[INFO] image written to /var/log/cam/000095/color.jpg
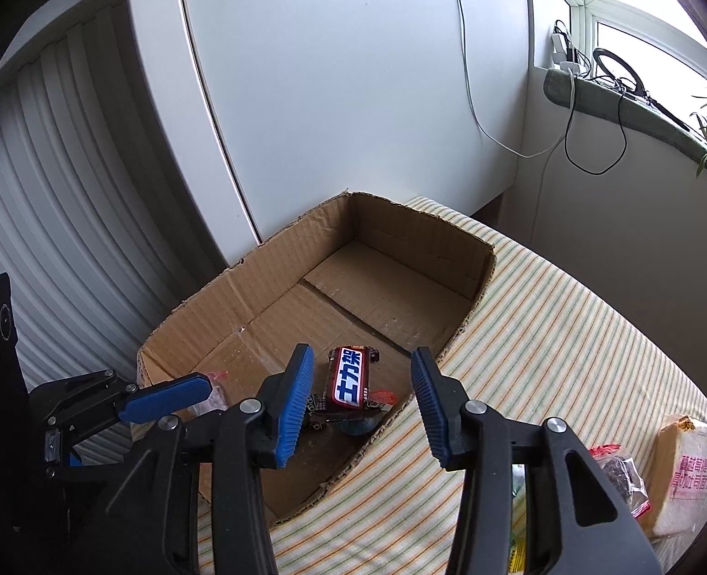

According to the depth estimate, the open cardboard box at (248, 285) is 23.4 centimetres from the camera.
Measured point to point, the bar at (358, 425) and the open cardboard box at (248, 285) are 14.9 centimetres apart.
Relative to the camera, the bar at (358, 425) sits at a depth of 15.7 centimetres.
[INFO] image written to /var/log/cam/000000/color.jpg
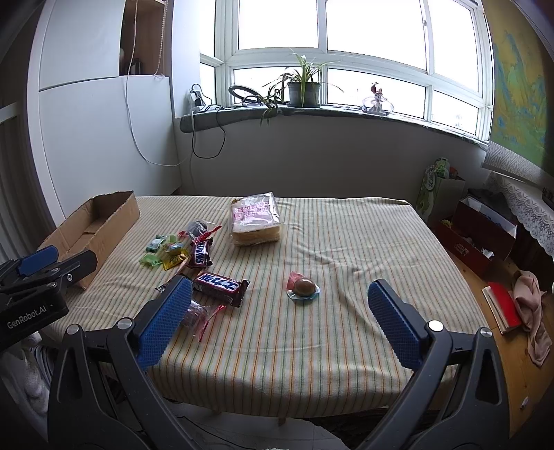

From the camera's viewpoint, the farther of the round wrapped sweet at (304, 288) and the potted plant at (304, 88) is the potted plant.
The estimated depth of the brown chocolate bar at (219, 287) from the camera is 23.9 centimetres.
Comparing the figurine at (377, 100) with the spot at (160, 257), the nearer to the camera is the spot at (160, 257).
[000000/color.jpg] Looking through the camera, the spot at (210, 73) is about 114.5 centimetres away.
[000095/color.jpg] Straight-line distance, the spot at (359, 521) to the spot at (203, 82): 32.0 centimetres.
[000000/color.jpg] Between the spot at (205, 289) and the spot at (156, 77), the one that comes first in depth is the spot at (205, 289).
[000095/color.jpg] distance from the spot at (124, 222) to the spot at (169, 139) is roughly 18.4 centimetres
